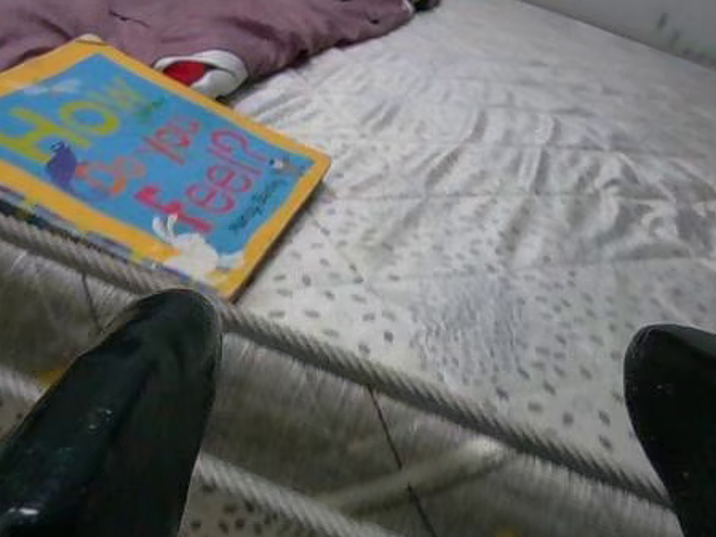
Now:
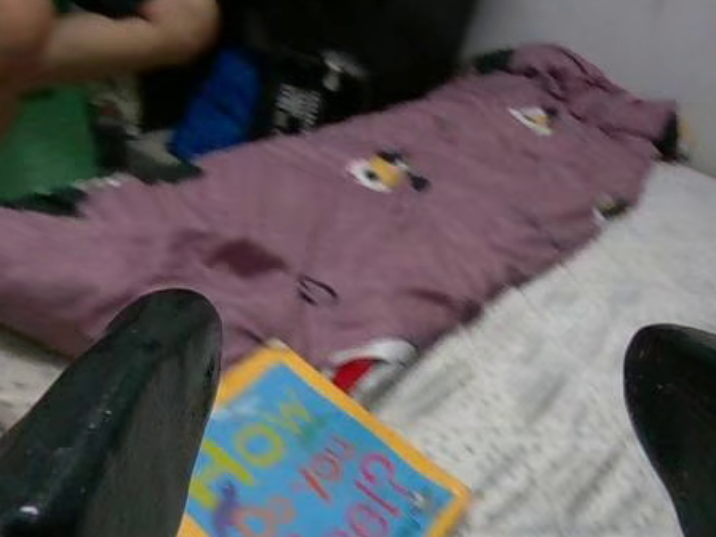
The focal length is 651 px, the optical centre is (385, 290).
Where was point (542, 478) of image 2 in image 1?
[395, 165]
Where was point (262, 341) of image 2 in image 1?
[72, 37]
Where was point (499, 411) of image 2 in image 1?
[343, 124]
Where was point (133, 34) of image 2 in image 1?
out of view
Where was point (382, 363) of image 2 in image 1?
[216, 69]
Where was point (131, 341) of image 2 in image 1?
on the gripper
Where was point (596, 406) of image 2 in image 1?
[434, 123]
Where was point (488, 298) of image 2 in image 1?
[312, 51]
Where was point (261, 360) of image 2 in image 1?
[73, 49]
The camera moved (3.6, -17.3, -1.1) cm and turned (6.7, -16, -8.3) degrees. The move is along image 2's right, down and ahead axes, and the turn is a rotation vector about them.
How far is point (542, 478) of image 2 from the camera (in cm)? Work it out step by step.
Same point in image 1: (395, 165)
Lens distortion: small
Without the rotation = (395, 165) rotated by (-6.7, 16, 8.3) degrees = (594, 255)
Parallax in y = 255 - 478 = -223 px
Pixels from centre = 255 - 290 = -35 px
Depth = (focal length * move down - pixels from centre * move ahead) / parallax = (651 * (-17.3) - (-35) * (-1.1)) / (-223) = (-11262.3 - 38.5) / (-223) = -11300.8 / (-223) = 50.7 cm
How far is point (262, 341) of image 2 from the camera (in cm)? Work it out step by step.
Same point in image 1: (72, 37)
Lens distortion: small
Without the rotation = (72, 37) rotated by (-6.7, 16, 8.3) degrees = (310, 112)
Parallax in y = 112 - 341 = -229 px
Pixels from centre = 112 - 290 = -178 px
Depth = (focal length * move down - pixels from centre * move ahead) / parallax = (651 * (-17.3) - (-178) * (-1.1)) / (-229) = (-11262.3 - 195.8) / (-229) = -11458.1 / (-229) = 50.0 cm
